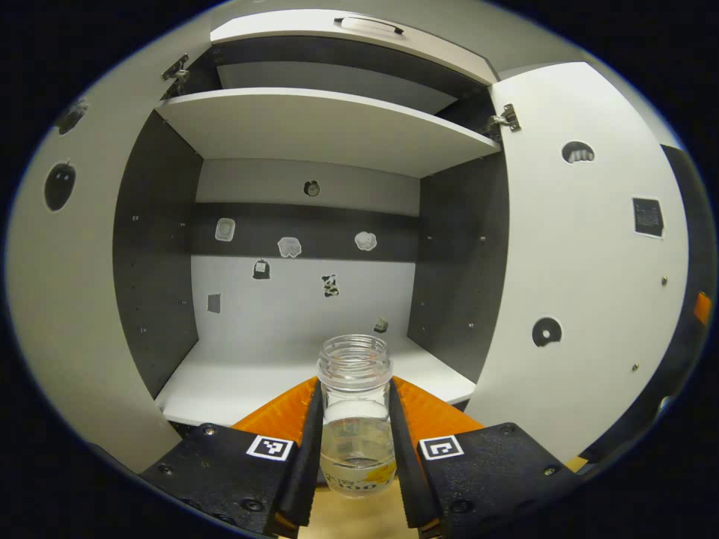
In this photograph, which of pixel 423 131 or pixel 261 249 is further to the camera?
pixel 261 249

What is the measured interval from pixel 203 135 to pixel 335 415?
44.7 centimetres

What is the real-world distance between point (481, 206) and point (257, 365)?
1.613ft

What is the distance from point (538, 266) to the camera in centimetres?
23.3

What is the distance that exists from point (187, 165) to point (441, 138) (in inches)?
16.78

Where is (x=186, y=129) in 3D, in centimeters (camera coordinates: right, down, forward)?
(-26.3, -24.7, 23.1)

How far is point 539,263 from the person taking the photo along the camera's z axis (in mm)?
231

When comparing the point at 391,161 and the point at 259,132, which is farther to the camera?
the point at 391,161

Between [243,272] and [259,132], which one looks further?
[243,272]

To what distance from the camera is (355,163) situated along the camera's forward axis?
45.8 centimetres

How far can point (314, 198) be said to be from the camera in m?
0.461

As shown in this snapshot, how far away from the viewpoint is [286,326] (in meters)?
0.472

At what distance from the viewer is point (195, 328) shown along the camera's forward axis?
405 millimetres

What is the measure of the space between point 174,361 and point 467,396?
478mm

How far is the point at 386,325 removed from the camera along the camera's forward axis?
0.537 m

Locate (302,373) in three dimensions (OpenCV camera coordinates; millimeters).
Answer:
(-98, 201, 366)

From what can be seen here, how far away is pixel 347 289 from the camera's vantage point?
0.498 meters

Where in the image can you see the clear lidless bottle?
(356, 419)
